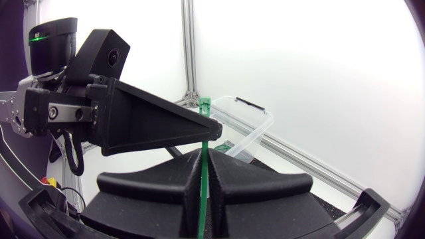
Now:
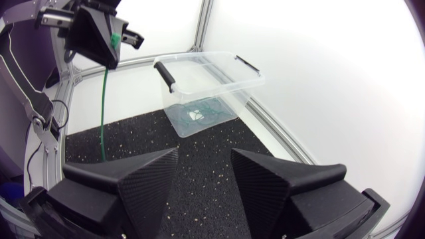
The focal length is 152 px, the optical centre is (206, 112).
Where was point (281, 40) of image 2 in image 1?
[278, 66]
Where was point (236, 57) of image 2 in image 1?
[237, 99]
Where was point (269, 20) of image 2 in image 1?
[259, 47]
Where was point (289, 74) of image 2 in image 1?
[294, 99]
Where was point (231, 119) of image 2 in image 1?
[248, 162]
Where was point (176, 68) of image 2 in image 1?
hidden
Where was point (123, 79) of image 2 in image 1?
hidden
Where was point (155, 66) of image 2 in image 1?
hidden
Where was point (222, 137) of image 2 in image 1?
hidden
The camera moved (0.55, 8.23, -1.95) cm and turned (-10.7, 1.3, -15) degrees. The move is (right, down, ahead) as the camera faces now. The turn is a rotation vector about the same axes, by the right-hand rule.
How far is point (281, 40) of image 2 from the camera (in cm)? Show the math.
Same point in image 1: (278, 66)
Lens distortion: too large to triangulate
Depth ≈ 43.7 cm
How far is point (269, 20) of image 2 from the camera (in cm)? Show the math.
Same point in image 1: (259, 47)
Lens distortion: too large to triangulate
Depth ≈ 44.8 cm
